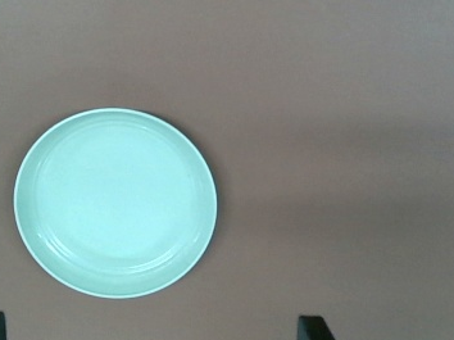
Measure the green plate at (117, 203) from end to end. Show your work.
Actual size ≈ 19.9 cm
Edges: (13, 203), (217, 203)
Size in pixels = 217 − 13 = 204 px
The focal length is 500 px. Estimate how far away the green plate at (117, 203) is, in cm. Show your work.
Distance from the camera = focal length × actual size / size in pixels = 500 × 19.9 / 204 = 48.8 cm
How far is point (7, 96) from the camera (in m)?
0.484
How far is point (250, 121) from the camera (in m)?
0.492
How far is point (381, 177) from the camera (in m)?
0.507
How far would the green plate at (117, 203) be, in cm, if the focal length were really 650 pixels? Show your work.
Distance from the camera = focal length × actual size / size in pixels = 650 × 19.9 / 204 = 63.4 cm
